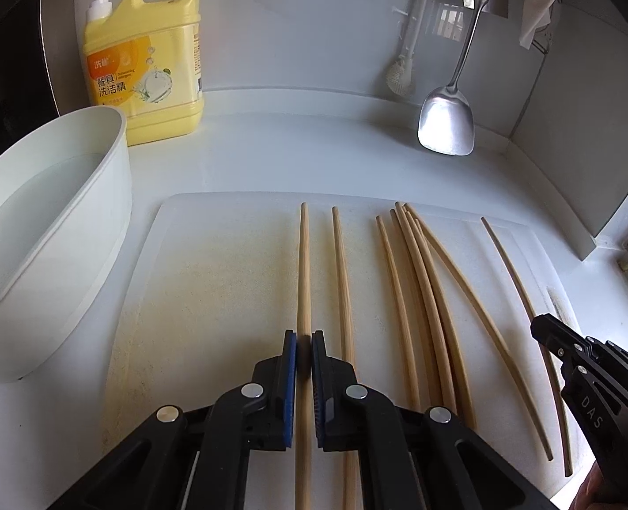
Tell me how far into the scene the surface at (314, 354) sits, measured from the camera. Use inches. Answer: Roughly 3.9 in
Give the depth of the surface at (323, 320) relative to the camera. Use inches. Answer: Roughly 5.8 in
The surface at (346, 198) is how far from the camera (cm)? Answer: Roughly 21.7 cm
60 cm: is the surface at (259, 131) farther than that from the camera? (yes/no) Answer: No
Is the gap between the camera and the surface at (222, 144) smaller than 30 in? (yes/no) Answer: Yes
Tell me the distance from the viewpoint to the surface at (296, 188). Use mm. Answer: Roughly 232 mm
